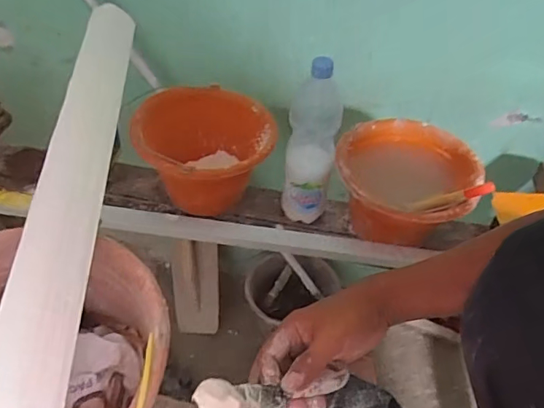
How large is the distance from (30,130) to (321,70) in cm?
111.3

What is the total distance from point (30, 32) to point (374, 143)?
2.917ft

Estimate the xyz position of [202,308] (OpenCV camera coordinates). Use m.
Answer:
(-0.222, 0.333, 1.548)

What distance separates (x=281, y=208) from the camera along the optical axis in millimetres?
991

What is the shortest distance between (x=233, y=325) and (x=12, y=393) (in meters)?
1.221

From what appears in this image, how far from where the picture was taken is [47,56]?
1.259m

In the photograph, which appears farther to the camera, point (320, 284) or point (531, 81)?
point (320, 284)

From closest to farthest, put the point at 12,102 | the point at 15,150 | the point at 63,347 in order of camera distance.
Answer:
the point at 63,347, the point at 15,150, the point at 12,102

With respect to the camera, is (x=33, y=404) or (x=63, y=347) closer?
(x=33, y=404)

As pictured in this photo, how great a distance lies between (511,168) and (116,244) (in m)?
1.049

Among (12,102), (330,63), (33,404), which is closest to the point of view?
(33,404)

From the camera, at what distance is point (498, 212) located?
0.963 meters

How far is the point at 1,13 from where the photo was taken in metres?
1.161

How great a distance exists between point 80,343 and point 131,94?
0.820 metres

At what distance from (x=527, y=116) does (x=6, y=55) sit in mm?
1307

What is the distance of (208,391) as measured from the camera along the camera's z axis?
1.224ft

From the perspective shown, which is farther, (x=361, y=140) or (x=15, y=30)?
(x=15, y=30)

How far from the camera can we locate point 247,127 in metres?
1.075

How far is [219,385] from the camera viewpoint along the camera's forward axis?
37.8cm

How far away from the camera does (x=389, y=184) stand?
0.872 meters

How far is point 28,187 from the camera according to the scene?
1006 mm

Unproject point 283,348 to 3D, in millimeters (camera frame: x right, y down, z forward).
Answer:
(11, 138, 464)

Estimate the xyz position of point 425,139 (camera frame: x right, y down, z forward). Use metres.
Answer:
(0.295, -0.124, 0.935)
